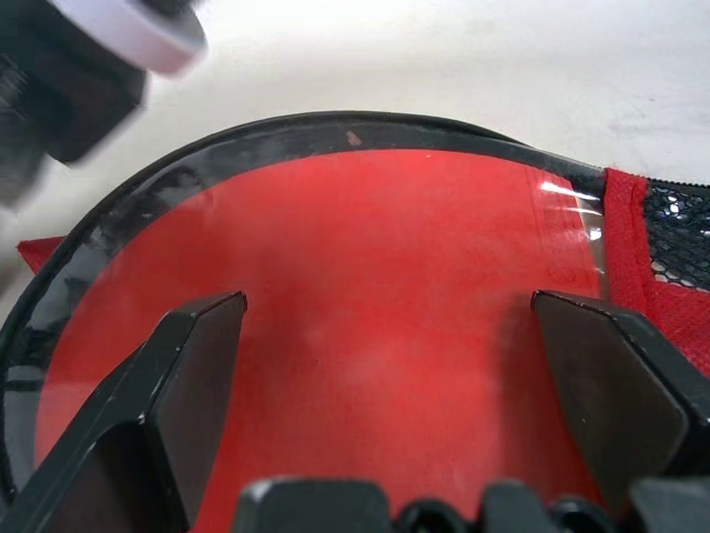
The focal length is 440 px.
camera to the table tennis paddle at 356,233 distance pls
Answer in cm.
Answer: 12.5 centimeters
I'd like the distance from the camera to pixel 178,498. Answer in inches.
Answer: 2.5 inches
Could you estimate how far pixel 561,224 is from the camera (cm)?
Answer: 11.9 centimeters
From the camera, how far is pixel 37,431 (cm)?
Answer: 9.8 centimeters
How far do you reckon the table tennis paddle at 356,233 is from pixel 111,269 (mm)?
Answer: 70 millimeters
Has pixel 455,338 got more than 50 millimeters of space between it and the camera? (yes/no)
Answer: yes
